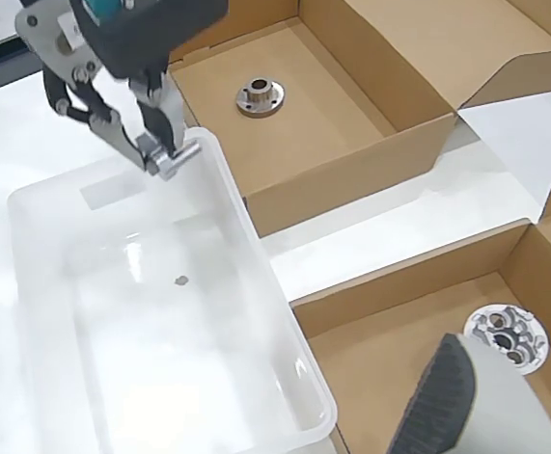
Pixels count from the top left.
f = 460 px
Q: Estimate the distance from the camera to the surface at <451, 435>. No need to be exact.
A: Looks like 80 mm.
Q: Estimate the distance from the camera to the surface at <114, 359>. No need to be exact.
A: Looks like 398 mm.
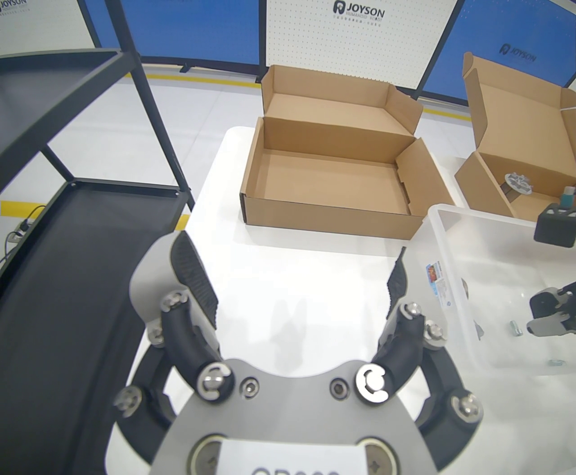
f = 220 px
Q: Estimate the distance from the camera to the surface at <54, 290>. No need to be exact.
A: Looks like 433 mm.
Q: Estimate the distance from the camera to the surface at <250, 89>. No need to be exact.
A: Looks like 1698 mm.
